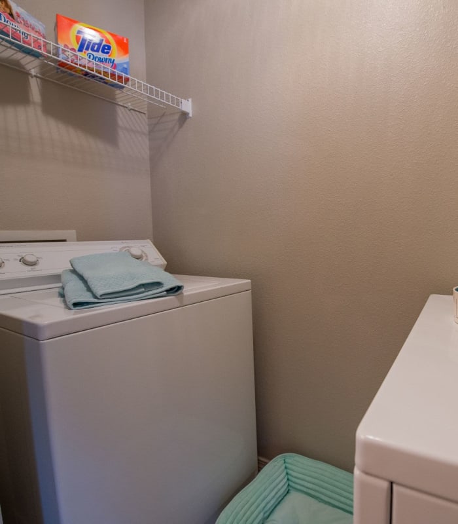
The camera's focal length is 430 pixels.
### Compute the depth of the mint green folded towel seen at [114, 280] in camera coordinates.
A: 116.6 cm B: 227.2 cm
A: 116.6 cm

